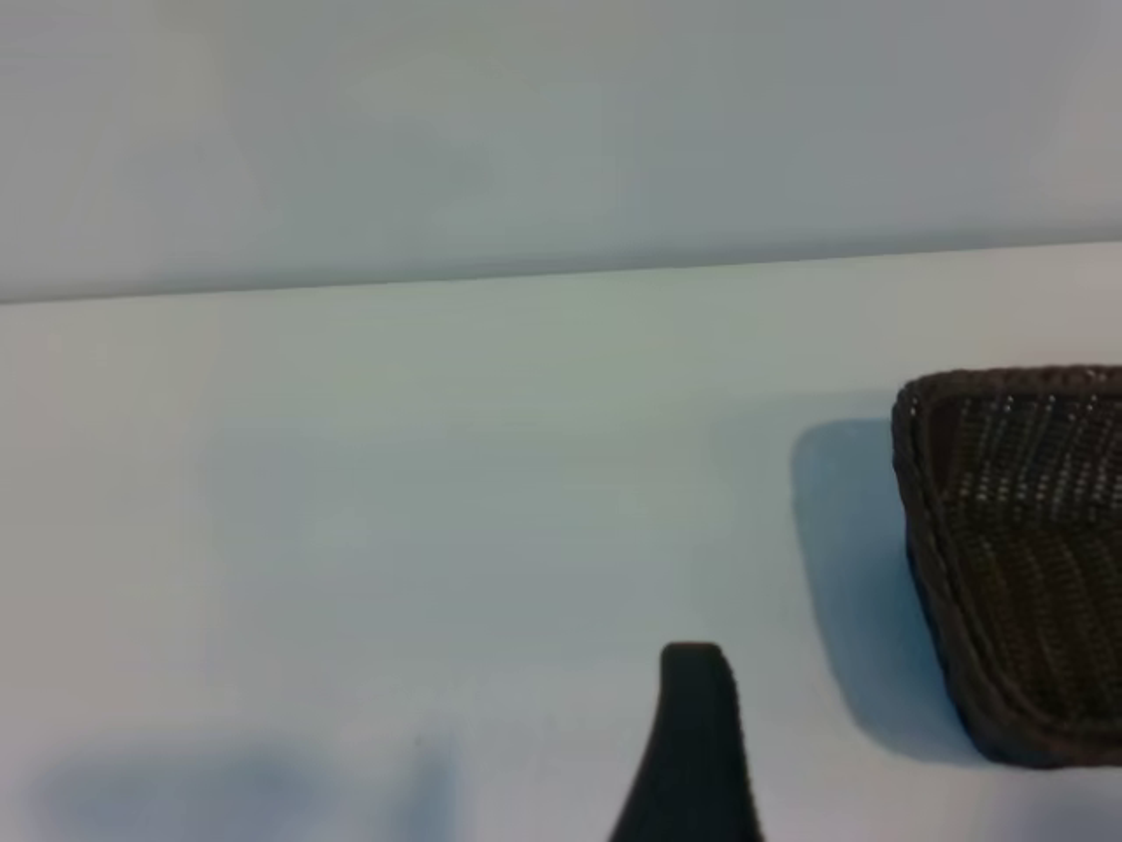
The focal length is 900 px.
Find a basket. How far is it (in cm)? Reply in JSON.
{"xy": [1007, 460], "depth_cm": 43.2}
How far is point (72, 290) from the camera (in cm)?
57.7
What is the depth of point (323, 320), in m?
0.51
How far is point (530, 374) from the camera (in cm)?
49.2
